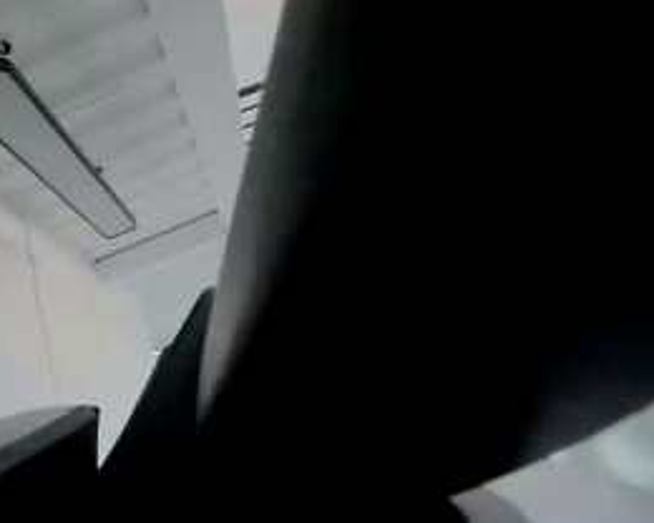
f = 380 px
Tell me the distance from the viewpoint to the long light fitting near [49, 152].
Around 1.1m
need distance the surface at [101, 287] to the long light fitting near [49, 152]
Around 1.9m
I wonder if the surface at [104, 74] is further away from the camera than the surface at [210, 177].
No
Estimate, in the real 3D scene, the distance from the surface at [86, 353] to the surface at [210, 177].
Around 1.4m
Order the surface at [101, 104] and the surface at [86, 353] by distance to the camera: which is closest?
The surface at [101, 104]
